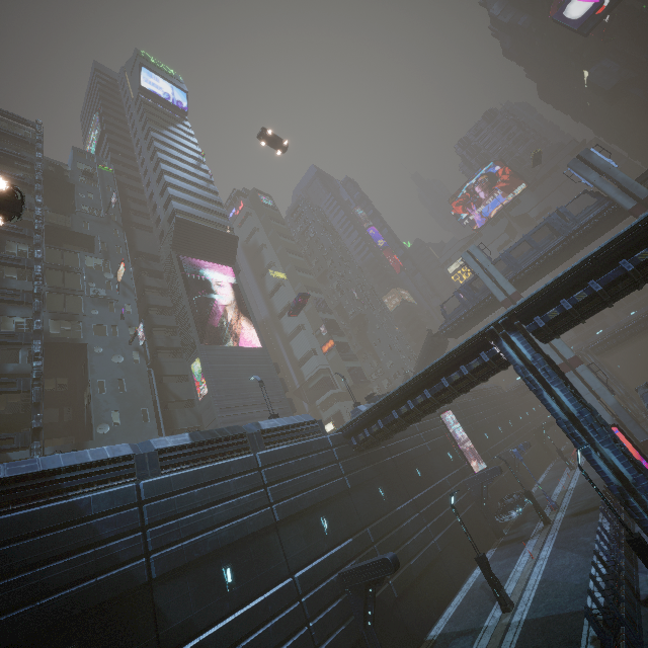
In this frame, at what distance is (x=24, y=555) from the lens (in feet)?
34.5

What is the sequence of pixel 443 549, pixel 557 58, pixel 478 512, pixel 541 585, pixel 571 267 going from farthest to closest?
pixel 557 58, pixel 478 512, pixel 443 549, pixel 541 585, pixel 571 267

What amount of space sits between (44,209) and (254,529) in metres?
39.2

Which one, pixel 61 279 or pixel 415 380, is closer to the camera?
pixel 415 380

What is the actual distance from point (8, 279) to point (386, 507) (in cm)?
3597

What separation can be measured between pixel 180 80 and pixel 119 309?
195ft

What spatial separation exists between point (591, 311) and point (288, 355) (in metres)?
55.6

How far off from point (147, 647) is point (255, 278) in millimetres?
70009

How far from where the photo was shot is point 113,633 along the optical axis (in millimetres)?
10844

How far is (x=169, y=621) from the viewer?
11.9 metres

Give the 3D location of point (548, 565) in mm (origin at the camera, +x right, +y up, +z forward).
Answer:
(13173, -14184, 19031)

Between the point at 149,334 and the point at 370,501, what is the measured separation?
2967cm

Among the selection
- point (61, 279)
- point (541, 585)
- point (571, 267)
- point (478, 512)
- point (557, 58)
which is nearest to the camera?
point (571, 267)

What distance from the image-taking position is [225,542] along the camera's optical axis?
47.4ft

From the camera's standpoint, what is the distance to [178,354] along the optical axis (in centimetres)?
3653

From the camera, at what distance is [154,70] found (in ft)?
199

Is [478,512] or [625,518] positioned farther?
[478,512]

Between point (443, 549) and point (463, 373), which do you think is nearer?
point (463, 373)

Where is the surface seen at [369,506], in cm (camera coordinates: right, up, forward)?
(296, -1200, 2127)

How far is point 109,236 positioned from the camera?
3831 centimetres

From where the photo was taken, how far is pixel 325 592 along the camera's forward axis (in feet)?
52.0

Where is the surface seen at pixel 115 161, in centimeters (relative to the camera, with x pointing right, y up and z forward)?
(-3305, 2581, 5147)

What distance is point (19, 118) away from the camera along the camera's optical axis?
3819 centimetres
